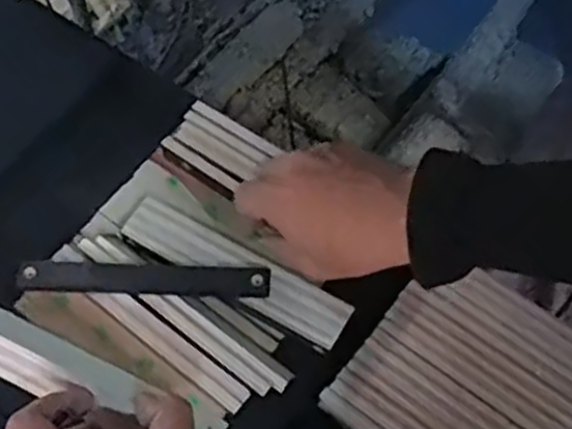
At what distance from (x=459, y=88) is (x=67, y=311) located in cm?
42.2

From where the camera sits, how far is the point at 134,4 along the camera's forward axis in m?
1.313

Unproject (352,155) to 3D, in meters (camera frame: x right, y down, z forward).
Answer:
(0.039, -0.034, 0.456)

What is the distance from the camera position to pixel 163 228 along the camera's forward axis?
56.7 centimetres

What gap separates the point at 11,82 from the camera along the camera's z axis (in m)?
0.638

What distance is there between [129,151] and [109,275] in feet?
0.387

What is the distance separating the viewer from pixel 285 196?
0.455 meters

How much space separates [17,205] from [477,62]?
454 mm

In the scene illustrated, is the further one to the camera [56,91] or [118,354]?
[56,91]

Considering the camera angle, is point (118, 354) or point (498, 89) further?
point (498, 89)

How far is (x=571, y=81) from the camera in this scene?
4.265ft

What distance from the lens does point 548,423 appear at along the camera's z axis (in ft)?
1.635

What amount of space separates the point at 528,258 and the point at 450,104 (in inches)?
13.75

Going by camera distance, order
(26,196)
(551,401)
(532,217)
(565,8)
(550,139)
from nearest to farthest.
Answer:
(532,217) < (551,401) < (26,196) < (565,8) < (550,139)

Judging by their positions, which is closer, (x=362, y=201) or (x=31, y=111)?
(x=362, y=201)

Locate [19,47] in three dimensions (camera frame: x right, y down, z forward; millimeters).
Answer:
(-224, -140, 655)

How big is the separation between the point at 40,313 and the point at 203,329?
0.395 ft

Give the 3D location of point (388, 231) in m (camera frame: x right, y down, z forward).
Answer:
(0.055, 0.009, 0.427)

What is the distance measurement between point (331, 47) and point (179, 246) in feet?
1.139

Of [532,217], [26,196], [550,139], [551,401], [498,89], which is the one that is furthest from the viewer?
[550,139]

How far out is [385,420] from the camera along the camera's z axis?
1.624 ft

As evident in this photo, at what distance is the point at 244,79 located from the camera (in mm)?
778

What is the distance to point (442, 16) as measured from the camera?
1.402 m
